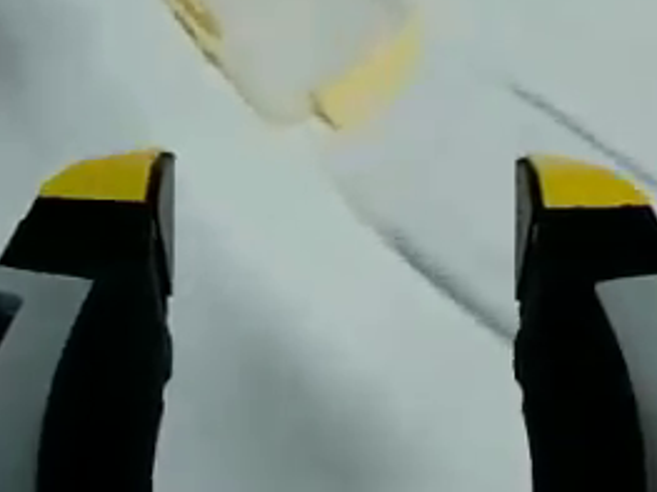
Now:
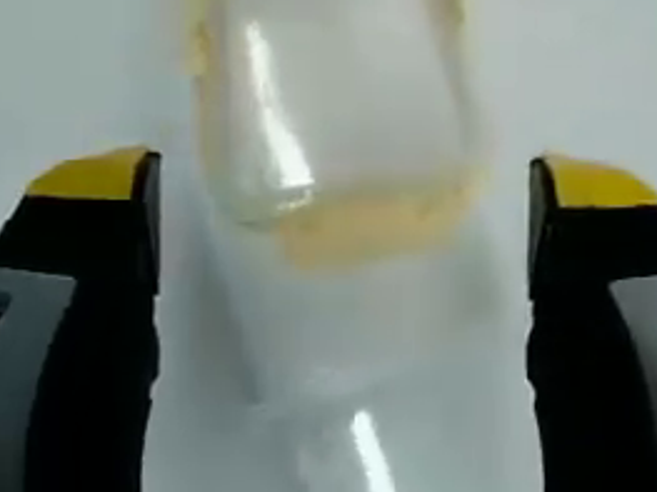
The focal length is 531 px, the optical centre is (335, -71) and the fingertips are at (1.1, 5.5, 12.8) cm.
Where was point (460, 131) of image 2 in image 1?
[390, 16]
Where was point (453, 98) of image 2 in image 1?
[376, 1]
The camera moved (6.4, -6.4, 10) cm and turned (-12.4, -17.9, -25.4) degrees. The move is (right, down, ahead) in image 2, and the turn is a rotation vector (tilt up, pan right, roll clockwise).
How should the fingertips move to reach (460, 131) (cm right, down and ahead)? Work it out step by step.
Same point in image 1: (390, 16)
Lens distortion: too large to triangulate
Depth ≈ 19.3 cm
Right of the camera ≈ 4.9 cm
Down from the camera ≈ 7.9 cm
Offset = (right, down, depth) - fingertips = (4.9, 7.9, 19.3) - (1.1, 5.5, 12.8) = (3.8, 2.4, 6.5) cm
Between the fingers? no
